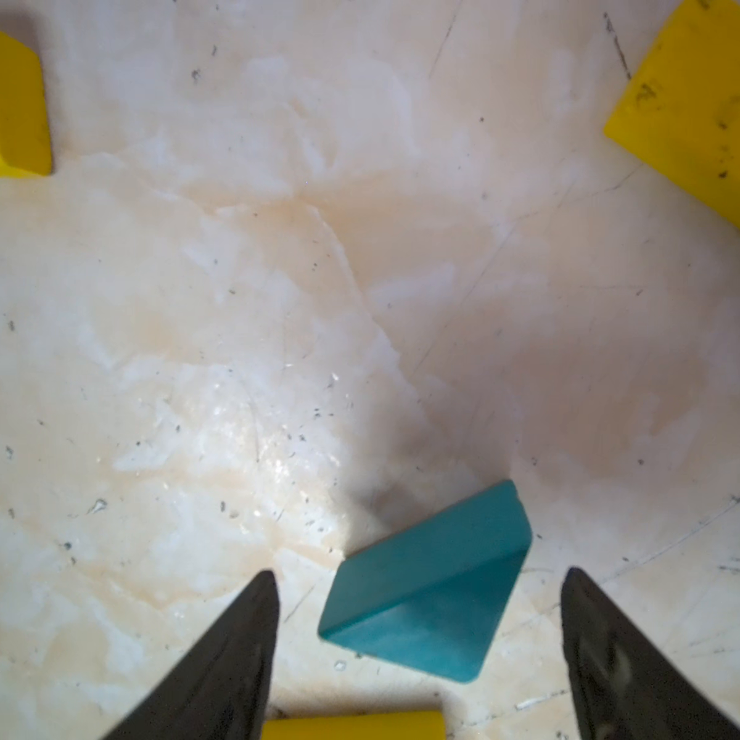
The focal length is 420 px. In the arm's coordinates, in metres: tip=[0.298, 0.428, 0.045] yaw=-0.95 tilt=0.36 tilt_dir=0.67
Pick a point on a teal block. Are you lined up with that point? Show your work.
Teal block: pixel (421, 592)
Spot straight below the gripper: (416, 565)
Gap right in the image ≈ 0.001 m
Gap up in the image ≈ -0.003 m
Image right, in the arm's axes = (cos(yaw), sin(yaw)) = (cos(-0.95), sin(-0.95)) = (0.582, -0.813)
Image up, in the arm's axes = (-sin(yaw), cos(yaw)) = (0.813, 0.582)
Move = gap right × image right + gap up × image up = 0.001 × (0.582, -0.813) + (-0.003) × (0.813, 0.582) = (-0.002, -0.003) m
Target = tip + move = (0.298, 0.428) + (-0.002, -0.003) = (0.296, 0.425) m
Length of the move = √((-0.002)² + (-0.003)²) = 0.004 m
Lined up (within 0.02 m)? 0.004 < 0.02, so yes
